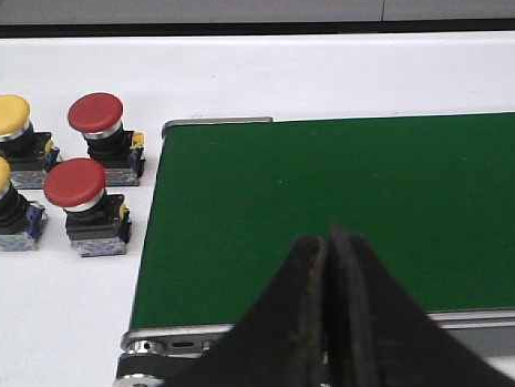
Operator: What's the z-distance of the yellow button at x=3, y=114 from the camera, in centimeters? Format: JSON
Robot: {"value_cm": 38.9}
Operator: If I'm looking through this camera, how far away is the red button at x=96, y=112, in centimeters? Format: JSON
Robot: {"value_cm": 39.1}
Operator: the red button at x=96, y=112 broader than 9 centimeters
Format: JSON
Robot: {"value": false}
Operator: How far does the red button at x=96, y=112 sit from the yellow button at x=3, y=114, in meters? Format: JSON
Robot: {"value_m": 0.064}
